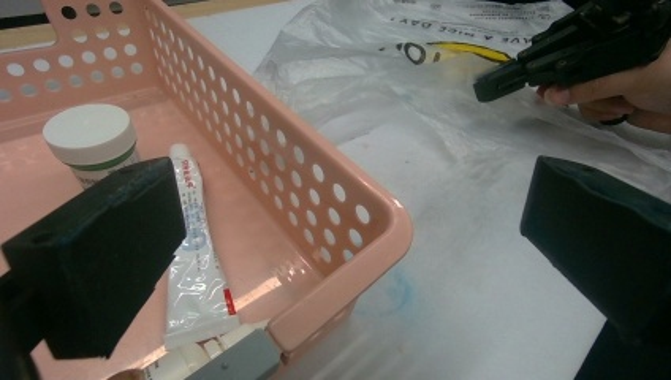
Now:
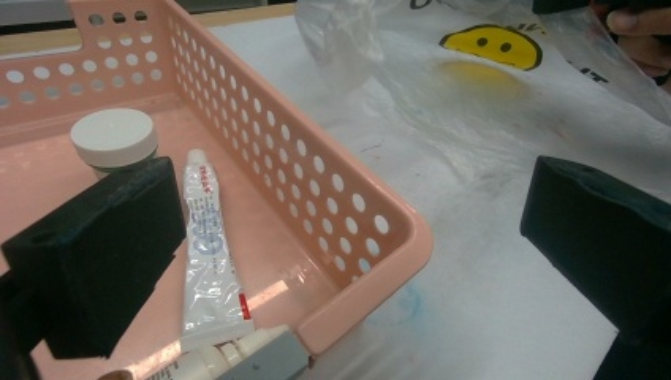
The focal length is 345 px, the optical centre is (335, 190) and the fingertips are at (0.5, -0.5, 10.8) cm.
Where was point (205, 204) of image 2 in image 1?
[188, 199]
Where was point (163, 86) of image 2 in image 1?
[145, 80]
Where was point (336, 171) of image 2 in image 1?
[316, 161]
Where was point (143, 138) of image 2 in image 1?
[119, 134]
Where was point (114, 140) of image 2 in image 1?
[89, 137]
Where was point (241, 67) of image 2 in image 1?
[219, 58]
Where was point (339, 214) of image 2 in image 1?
[321, 205]
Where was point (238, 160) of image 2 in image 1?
[222, 153]
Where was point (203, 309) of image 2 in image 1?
[187, 306]
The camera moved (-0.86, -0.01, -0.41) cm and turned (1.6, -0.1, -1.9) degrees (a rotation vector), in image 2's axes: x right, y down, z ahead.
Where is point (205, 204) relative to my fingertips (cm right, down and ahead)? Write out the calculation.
Match in image 1: (188, 199)
Lens distortion: small
Corrected for the turn = (188, 199) rotated by (-1.6, 0.1, 1.9) degrees = (188, 204)
Disparity in x = 188 - 205 = -17 px
Pixels from centre = 188 - 335 = -147 px
Depth = (focal length × move right - pixels from centre × move ahead) / disparity = (345 × (-0.86) - (-147) × (-0.41)) / (-17) = (-296.7 - 60.27) / (-17) = -356.97 / (-17) = 21.0 cm
Right of the camera = (x - centre x) × depth / focal length = (205 - 335) × 21.0 / 345 = -7.9 cm
Down from the camera = (y - centre y) × depth / focal length = (204 - 190) × 21.0 / 345 = 0.9 cm
From the fingertips = (right, down, depth) - fingertips = (-7.9, 0.9, 21.0) - (0.5, -0.5, 10.8) = (-8.4, 1.4, 10.2) cm
Would closing now pinch that exact spot? no
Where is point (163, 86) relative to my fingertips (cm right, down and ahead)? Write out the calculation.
Match in image 1: (145, 80)
Lens distortion: small
Corrected for the turn = (145, 80) rotated by (-1.6, 0.1, 1.9) degrees = (151, 84)
Disparity in x = 151 - 163 = -12 px
Pixels from centre = 151 - 335 = -184 px
Depth = (focal length × move right - pixels from centre × move ahead) / disparity = (345 × (-0.86) - (-184) × (-0.41)) / (-12) = (-296.7 - 75.44) / (-12) = -372.14 / (-12) = 31.0 cm
Right of the camera ≈ -15.6 cm
Down from the camera ≈ -9.4 cm
From the fingertips = (right, down, depth) - fingertips = (-15.6, -9.4, 31.0) - (0.5, -0.5, 10.8) = (-16.1, -8.9, 20.2) cm
Would closing now pinch that exact spot? no
